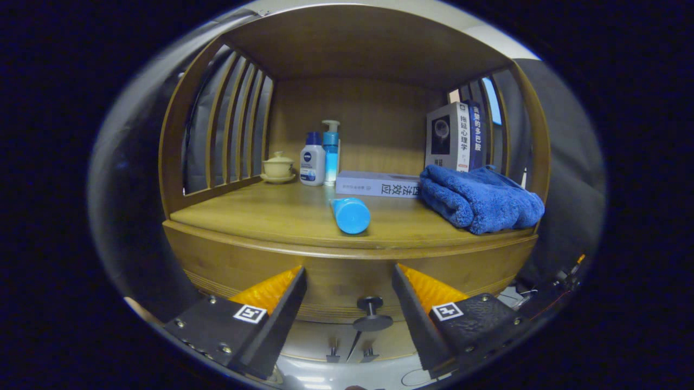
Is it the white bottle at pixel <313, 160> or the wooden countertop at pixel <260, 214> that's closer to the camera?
The wooden countertop

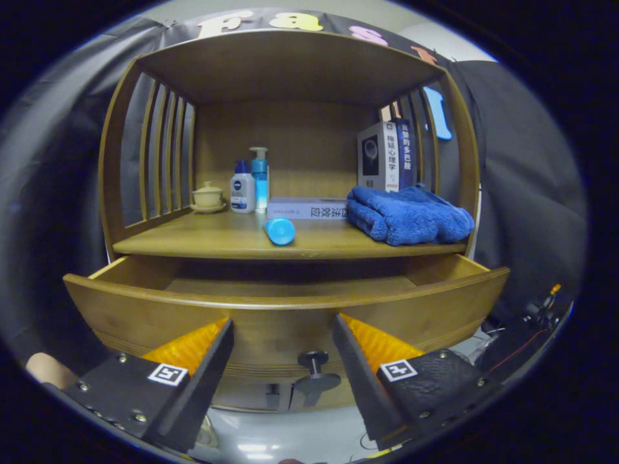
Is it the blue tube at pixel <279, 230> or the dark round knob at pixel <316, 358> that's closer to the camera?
The dark round knob

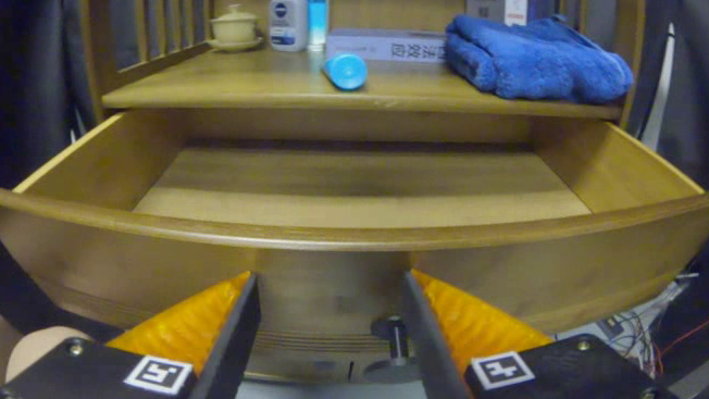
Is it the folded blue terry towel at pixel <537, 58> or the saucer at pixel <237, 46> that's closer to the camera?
The folded blue terry towel

